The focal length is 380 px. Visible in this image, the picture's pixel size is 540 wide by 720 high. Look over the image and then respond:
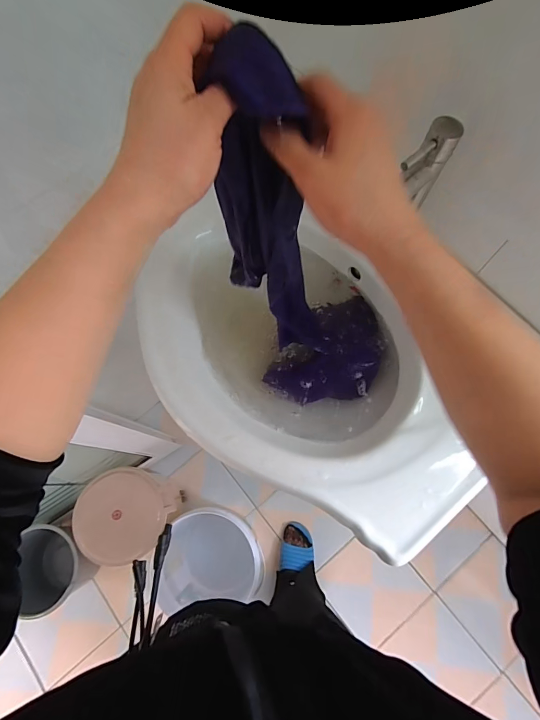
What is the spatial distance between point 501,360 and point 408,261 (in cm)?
8.1

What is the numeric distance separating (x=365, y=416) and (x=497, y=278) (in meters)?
0.249

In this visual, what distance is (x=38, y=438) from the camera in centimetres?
21.0

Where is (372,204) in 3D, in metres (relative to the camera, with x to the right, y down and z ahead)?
(0.060, -0.092, 0.224)

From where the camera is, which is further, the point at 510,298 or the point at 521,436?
the point at 510,298

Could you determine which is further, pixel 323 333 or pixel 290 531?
pixel 290 531

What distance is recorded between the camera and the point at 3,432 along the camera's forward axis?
19.4cm

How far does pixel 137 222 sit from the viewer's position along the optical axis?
8.18 inches

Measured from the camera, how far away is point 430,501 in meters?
0.425

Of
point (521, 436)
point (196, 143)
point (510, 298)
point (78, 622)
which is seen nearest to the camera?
point (196, 143)

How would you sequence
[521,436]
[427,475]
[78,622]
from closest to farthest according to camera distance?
[521,436] → [427,475] → [78,622]

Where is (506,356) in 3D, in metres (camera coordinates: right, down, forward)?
(0.140, -0.002, 0.224)

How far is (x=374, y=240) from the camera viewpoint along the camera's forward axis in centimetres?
23.1

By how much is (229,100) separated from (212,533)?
1163 millimetres

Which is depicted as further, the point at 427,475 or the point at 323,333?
the point at 323,333

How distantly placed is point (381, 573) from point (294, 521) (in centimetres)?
28.5

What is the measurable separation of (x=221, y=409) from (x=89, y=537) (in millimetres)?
698

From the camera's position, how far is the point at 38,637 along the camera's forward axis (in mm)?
994

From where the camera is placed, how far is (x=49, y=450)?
0.224m

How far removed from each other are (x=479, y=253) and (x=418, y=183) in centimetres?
16.1

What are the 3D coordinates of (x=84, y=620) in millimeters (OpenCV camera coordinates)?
(-523, 734, 1068)

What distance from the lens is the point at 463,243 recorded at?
504 mm

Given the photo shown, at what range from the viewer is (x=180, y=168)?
0.203m
